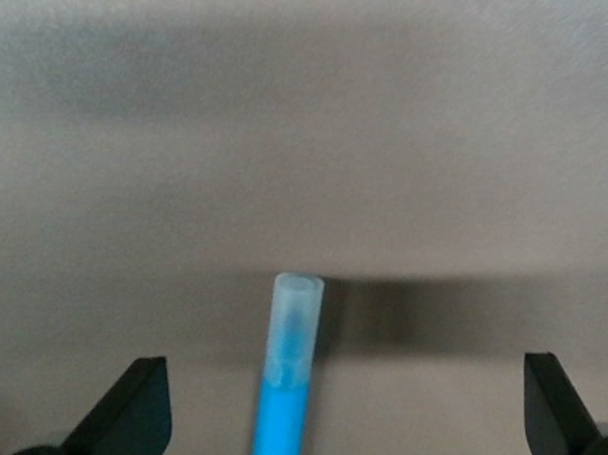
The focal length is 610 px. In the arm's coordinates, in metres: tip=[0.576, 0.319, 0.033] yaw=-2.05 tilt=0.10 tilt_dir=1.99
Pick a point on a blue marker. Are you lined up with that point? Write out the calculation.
Blue marker: pixel (298, 292)
Where the gripper would land: (359, 310)
Error right in the picture ~ -0.018 m
Error up in the picture ~ 0.009 m
Picture right, in the arm's axes = (cos(yaw), sin(yaw)) = (cos(-2.05), sin(-2.05)) = (-0.461, -0.887)
Picture up, in the arm's axes = (-sin(yaw), cos(yaw)) = (0.887, -0.461)
Move = error right * picture right + error up * picture up = -0.018 * (-0.461, -0.887) + 0.009 * (0.887, -0.461) = (0.016, 0.012) m
Target = tip + move = (0.576, 0.319) + (0.016, 0.012) = (0.592, 0.331) m
Distance to move = sqrt(0.016**2 + 0.012**2) = 0.02000 m
Lined up (within 0.02 m)? 0.02000 >= 0.02, so no
